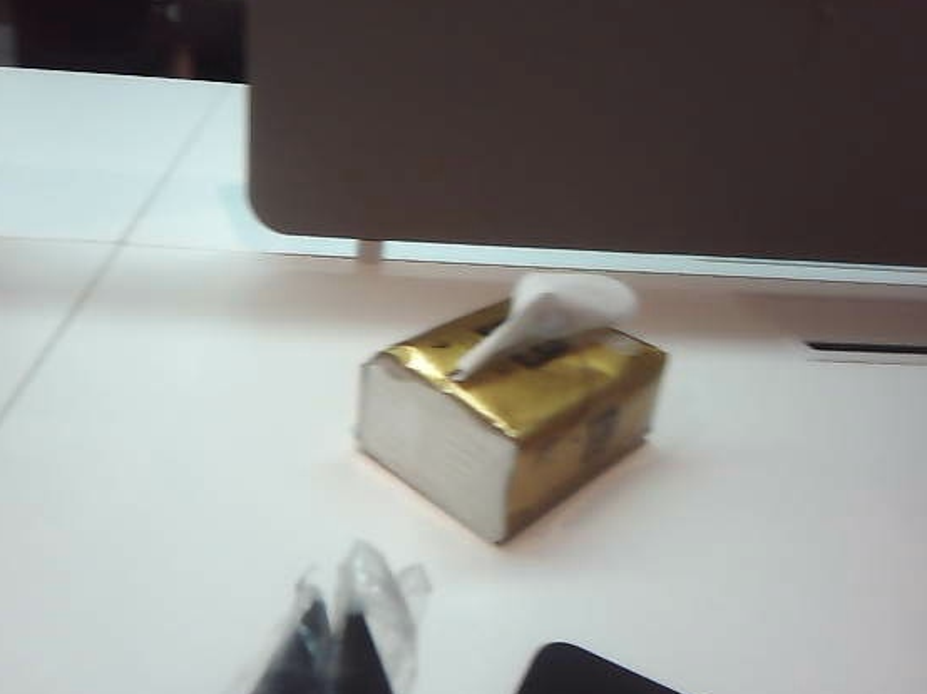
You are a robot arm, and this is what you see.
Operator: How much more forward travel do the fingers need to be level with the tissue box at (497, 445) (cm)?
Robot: The tissue box at (497, 445): 19.7 cm.
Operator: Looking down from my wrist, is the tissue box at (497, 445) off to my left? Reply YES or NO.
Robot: NO.
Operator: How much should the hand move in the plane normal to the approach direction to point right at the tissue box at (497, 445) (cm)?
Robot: It's 4.7 cm to the right and 12.2 cm down.
